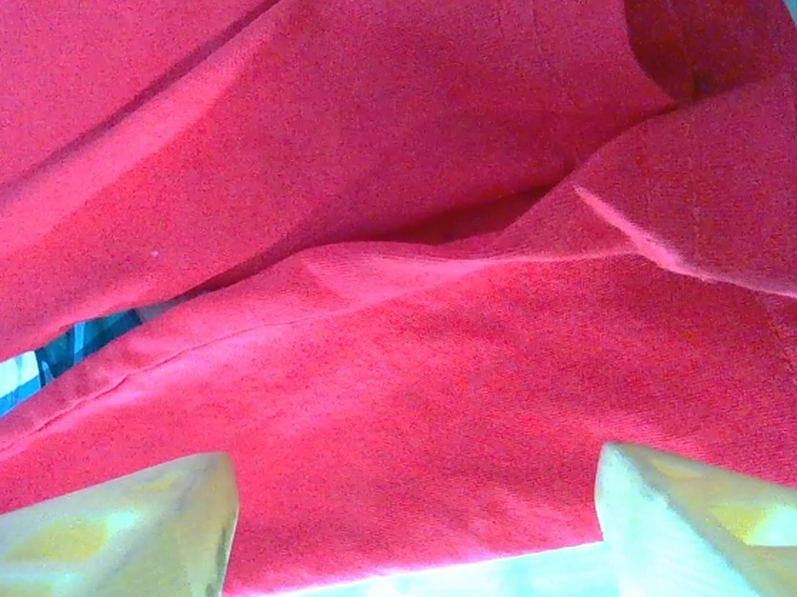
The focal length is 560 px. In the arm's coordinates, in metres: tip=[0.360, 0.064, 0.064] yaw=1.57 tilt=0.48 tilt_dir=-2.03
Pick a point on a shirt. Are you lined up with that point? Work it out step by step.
Shirt: at (374, 127)
Where the gripper would land: (498, 364)
Offset right in the picture ≈ -0.030 m
Offset up in the picture ≈ 0.057 m
Picture right, in the arm's axes = (cos(yaw), sin(yaw)) = (cos(1.57), sin(1.57)) = (0.001, 1.000)
Picture up, in the arm's axes = (-sin(yaw), cos(yaw)) = (-1.000, 0.001)
Move = offset right · picture right + offset up · picture up = -0.030 · (0.001, 1.000) + 0.057 · (-1.000, 0.001) = (-0.057, -0.030) m
Target = tip + move = (0.360, 0.064) + (-0.057, -0.030) = (0.303, 0.034) m
Distance to move = √((-0.057)² + (-0.030)²) = 0.064 m
Lined up (within 0.02 m)? 0.064 ≥ 0.02, so no
